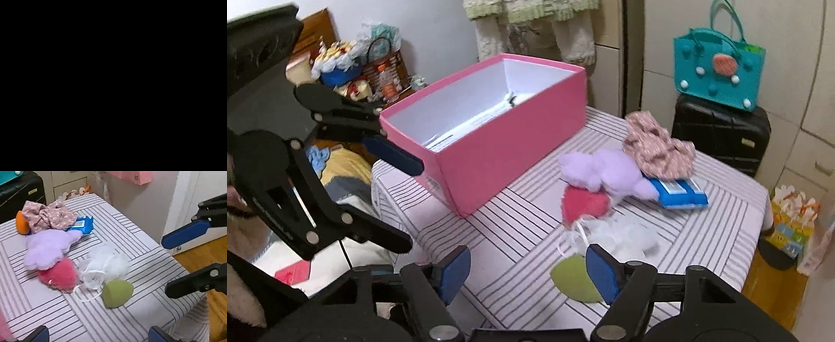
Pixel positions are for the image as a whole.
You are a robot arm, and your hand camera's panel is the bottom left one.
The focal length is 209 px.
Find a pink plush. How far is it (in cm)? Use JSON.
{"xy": [61, 276], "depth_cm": 32.3}
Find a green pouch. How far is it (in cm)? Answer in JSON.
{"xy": [117, 293], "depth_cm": 31.4}
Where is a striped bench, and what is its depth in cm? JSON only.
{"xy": [94, 332], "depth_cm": 30.0}
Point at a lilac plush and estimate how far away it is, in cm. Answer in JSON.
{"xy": [50, 248], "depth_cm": 32.1}
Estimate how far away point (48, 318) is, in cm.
31.1
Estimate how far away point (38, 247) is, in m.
0.316
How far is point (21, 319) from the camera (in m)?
0.308
